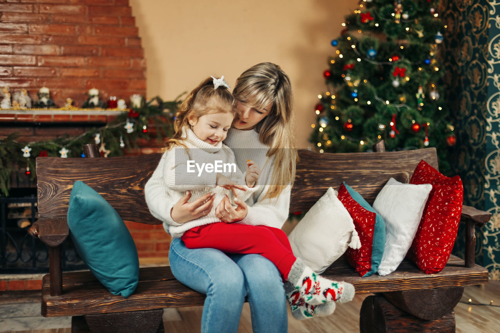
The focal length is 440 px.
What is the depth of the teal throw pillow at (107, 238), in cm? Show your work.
Opposite edges: (71, 191), (135, 288)
Physical size: about 37.4 cm
Apparent size = sqrt((135 - 71)^2 + (288 - 191)^2) = 116 px
Depth = focal length * physical size / apparent size = 440 * 37.4 / 116 = 141.9 cm
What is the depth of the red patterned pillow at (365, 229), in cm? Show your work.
Opposite edges: (349, 186), (362, 276)
Physical size: about 34.7 cm
Apparent size = sqrt((362 - 349)^2 + (276 - 186)^2) = 91 px
Depth = focal length * physical size / apparent size = 440 * 34.7 / 91 = 167.8 cm
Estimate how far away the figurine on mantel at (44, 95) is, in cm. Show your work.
Opposite edges: (33, 104), (55, 104)
Physical size: about 14.4 cm
Apparent size = 55 - 33 = 22 px
Depth = focal length * physical size / apparent size = 440 * 14.4 / 22 = 288.0 cm
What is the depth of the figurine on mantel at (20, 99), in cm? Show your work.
Opposite edges: (22, 88), (22, 108)
Physical size: about 13.2 cm
Apparent size = 108 - 88 = 20 px
Depth = focal length * physical size / apparent size = 440 * 13.2 / 20 = 290.4 cm
